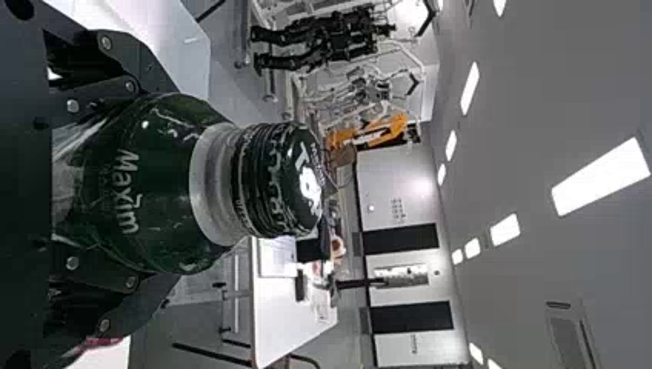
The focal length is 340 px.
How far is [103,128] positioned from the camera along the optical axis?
0.103m

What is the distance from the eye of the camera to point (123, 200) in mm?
98

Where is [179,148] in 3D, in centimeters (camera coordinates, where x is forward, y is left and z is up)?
(10.4, 4.7, 1.1)

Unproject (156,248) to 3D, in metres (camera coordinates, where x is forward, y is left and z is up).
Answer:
(0.104, 0.055, -0.020)

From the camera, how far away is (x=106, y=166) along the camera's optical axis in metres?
0.099

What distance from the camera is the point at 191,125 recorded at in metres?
0.111

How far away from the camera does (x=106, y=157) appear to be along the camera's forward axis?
99 mm

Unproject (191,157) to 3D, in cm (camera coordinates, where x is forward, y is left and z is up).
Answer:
(10.4, 4.4, 0.8)

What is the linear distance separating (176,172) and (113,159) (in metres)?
0.018

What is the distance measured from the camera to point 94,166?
0.099m

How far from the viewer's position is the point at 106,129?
4.04 inches

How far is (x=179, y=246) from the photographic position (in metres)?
0.106

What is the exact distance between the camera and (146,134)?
102mm

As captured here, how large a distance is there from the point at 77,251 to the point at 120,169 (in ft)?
0.104
